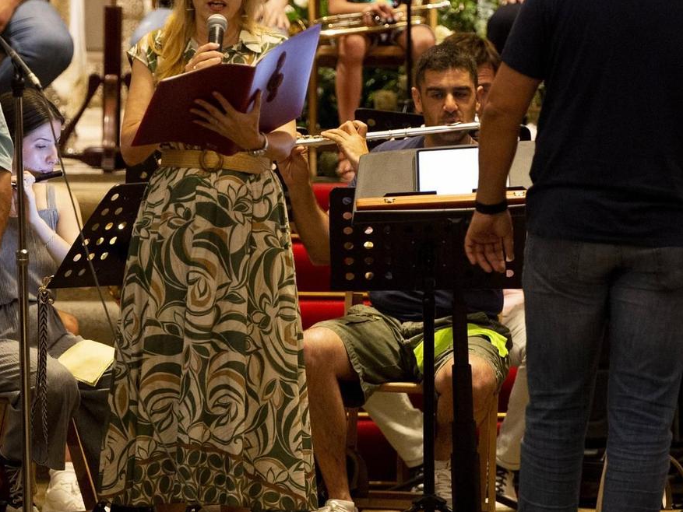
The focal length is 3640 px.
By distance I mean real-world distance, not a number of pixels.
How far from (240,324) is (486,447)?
1.98 m

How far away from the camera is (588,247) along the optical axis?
7.36 m

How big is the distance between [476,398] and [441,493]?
0.33 metres

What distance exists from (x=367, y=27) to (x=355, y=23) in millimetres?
179

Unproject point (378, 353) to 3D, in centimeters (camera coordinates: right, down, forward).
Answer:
(11, 28, 1048)

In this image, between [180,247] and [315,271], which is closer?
[180,247]

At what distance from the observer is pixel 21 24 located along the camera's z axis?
14.2 metres

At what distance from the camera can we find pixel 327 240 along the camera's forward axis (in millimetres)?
8971

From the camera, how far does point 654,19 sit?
7.28 meters

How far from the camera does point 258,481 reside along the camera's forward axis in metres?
8.48

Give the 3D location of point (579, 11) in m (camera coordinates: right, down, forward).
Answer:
(0.48, -0.49, 7.32)

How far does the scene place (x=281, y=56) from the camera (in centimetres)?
797

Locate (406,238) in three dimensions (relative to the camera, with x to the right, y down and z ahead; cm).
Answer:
(16, -4, 887)

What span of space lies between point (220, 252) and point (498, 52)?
14.8ft

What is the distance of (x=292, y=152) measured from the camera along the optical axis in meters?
8.45

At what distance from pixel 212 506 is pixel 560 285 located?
209 centimetres

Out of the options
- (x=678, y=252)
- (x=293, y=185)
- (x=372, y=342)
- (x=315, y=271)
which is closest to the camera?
(x=678, y=252)

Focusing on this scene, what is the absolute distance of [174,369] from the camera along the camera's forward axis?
8.50 m

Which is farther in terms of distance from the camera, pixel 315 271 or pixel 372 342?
pixel 315 271

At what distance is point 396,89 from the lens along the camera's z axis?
53.5 ft

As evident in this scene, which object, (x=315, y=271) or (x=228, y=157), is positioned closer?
(x=228, y=157)

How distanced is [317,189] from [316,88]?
257 centimetres

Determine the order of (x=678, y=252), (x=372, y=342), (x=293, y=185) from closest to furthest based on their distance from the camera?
(x=678, y=252)
(x=293, y=185)
(x=372, y=342)
